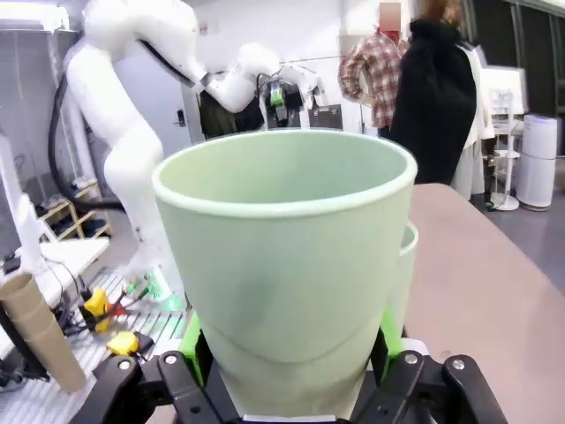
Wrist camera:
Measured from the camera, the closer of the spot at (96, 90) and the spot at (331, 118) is the spot at (96, 90).
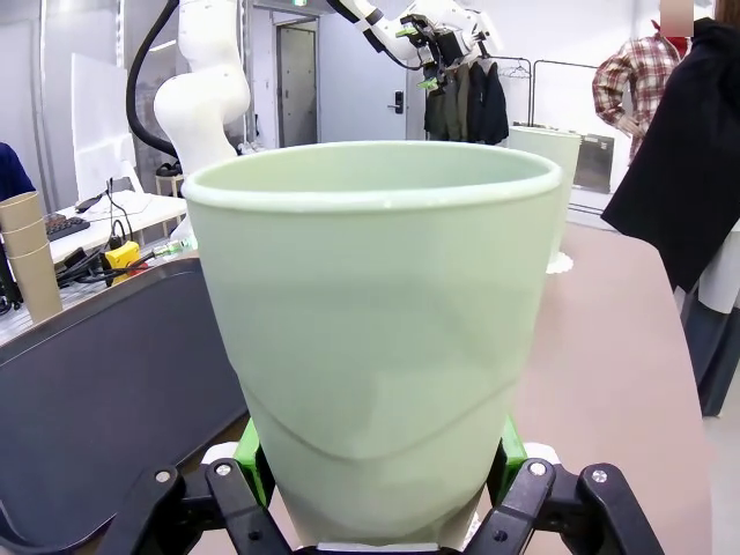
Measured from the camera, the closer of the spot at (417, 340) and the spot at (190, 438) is the spot at (417, 340).
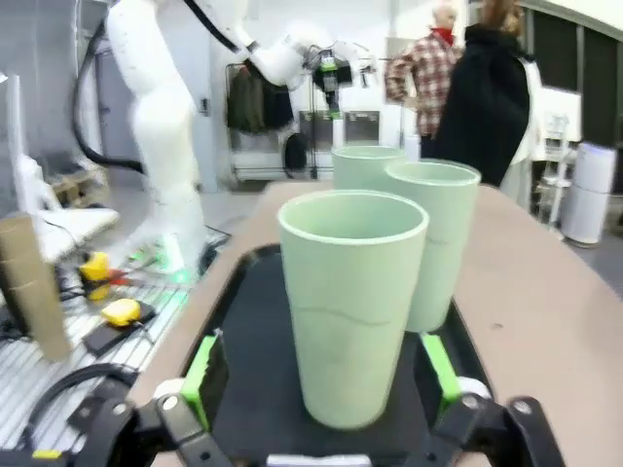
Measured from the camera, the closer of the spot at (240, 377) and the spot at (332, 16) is the spot at (240, 377).
